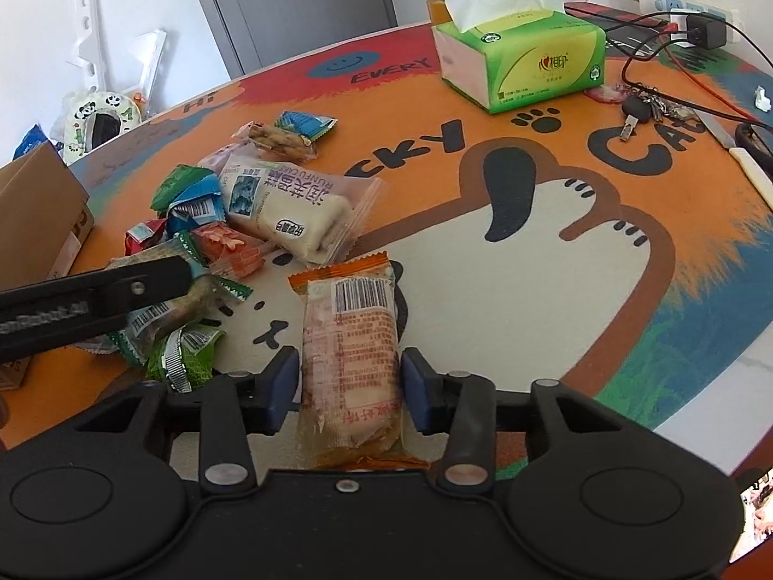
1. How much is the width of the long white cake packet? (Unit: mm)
About 46 mm
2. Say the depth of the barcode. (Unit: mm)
About 138 mm
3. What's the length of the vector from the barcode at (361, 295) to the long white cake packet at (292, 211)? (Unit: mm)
About 93 mm
